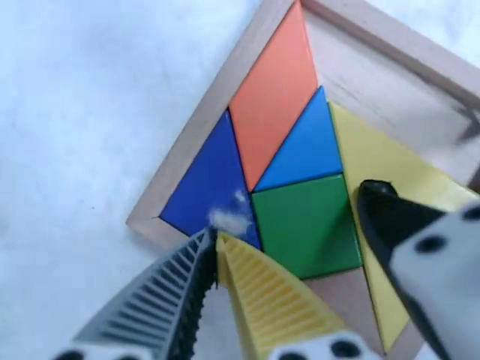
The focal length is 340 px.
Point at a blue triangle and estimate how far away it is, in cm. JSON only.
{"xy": [206, 184], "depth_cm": 13.8}
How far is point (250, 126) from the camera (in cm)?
13.5
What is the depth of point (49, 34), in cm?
14.7
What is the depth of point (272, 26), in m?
0.137
